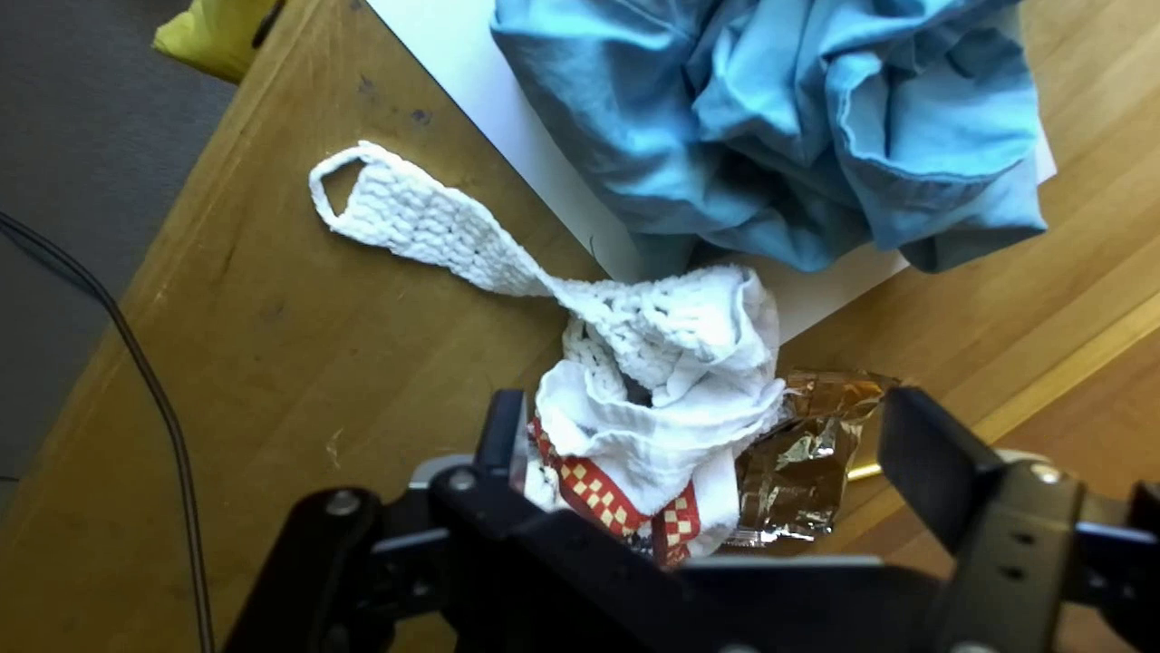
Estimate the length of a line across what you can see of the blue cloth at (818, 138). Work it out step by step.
Real size ≈ 17.2 cm
Edges: (551, 138), (1044, 138)
Apparent size = 1044 - 551 = 493 px
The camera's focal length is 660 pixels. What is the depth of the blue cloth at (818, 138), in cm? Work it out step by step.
Depth = focal length · real size / apparent size = 660 · 17.2 / 493 = 23.0 cm
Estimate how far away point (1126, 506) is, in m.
0.115
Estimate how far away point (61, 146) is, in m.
1.050
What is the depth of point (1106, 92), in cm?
33.0
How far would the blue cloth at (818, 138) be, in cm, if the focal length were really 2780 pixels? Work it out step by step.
Depth = focal length · real size / apparent size = 2780 · 17.2 / 493 = 97.0 cm
